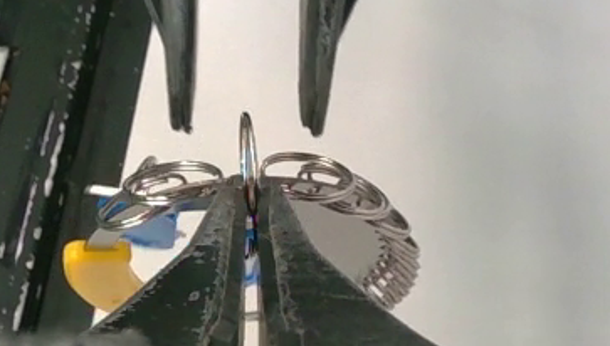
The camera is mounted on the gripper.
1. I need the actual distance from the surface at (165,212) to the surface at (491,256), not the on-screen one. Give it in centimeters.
32.3 cm
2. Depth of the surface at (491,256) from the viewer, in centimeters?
44.6 cm
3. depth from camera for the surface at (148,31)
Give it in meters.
0.481 m
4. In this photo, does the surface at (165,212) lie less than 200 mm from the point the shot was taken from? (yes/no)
yes
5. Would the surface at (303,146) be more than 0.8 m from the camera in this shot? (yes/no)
no
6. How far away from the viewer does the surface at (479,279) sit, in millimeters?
441 mm
